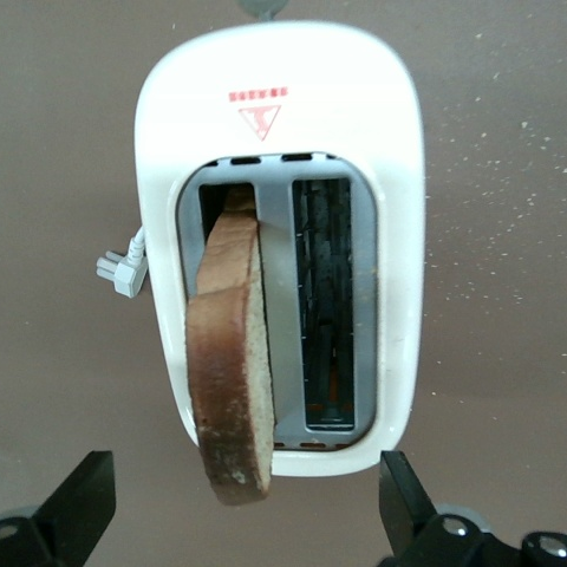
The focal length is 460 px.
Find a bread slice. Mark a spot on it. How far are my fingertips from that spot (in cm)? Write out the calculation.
Where the fingertips would meet: pixel (248, 461), depth ≈ 16.4 cm
Bread slice: pixel (227, 331), depth ≈ 14.8 cm
Forward = object depth − fingertip depth = 14.8 − 16.4 = -1.6 cm
Right of the fingertips ≈ -0.6 cm
Down from the fingertips ≈ -4.9 cm
Distance = √(forward² + right² + down²) = √((-1.6)² + (-0.6)² + (-4.9)²) = 5.2 cm
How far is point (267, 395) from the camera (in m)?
0.214
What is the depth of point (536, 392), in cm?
38.6
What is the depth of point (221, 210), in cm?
21.7
